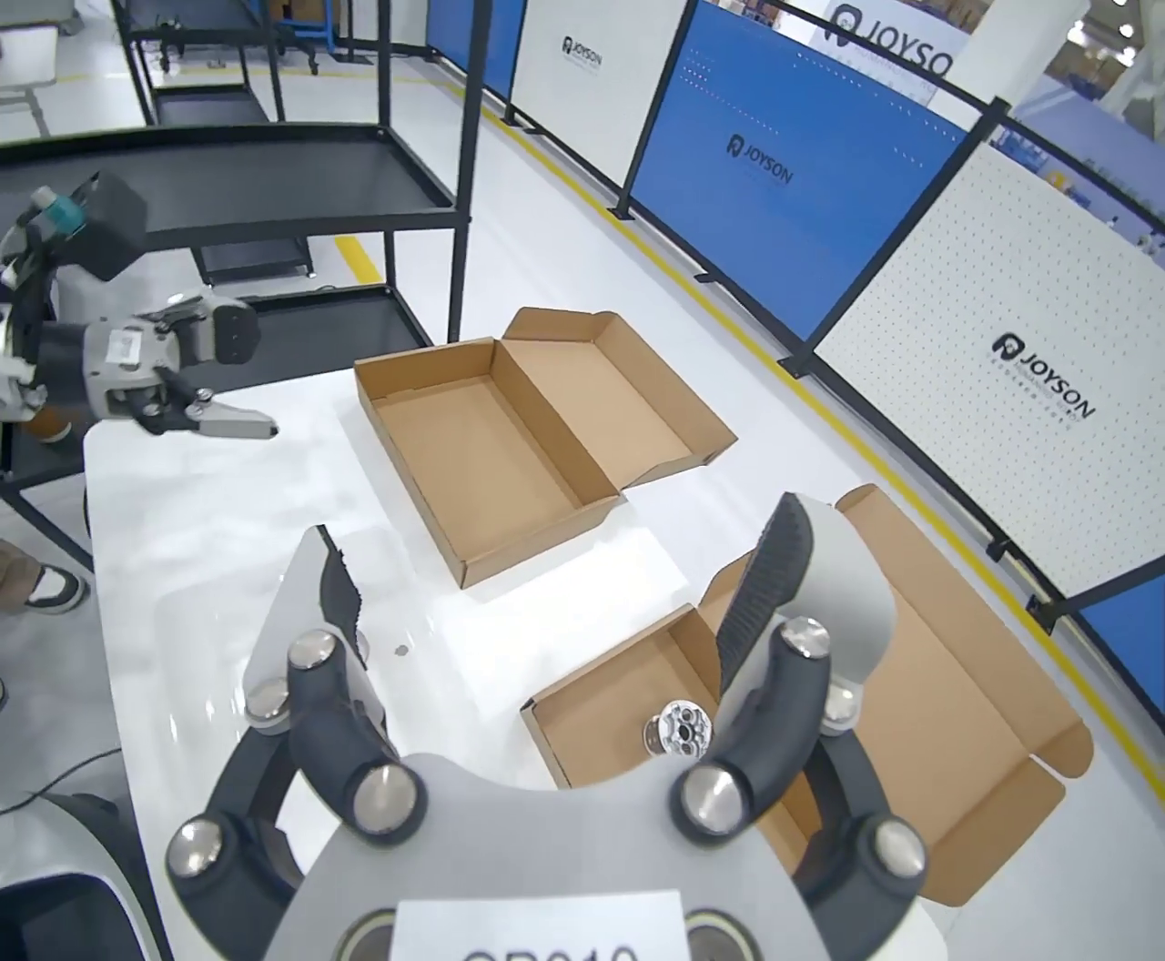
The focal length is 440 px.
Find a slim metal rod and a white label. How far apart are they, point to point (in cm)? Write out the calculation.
Slim metal rod: at (467, 165), depth ≈ 58.7 cm
White label: at (604, 925), depth ≈ 4.7 cm
Offset across the image ≈ 51.3 cm
Depth offset = 58.7 - 4.7 = 54.0 cm
Straight-line distance = sqrt(offset across the image^2 + depth offset^2) = sqrt(51.3^2 + 54.0^2) = 74.5 cm
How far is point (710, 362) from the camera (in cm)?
159.3
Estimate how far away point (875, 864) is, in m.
0.061
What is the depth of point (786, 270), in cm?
161.7
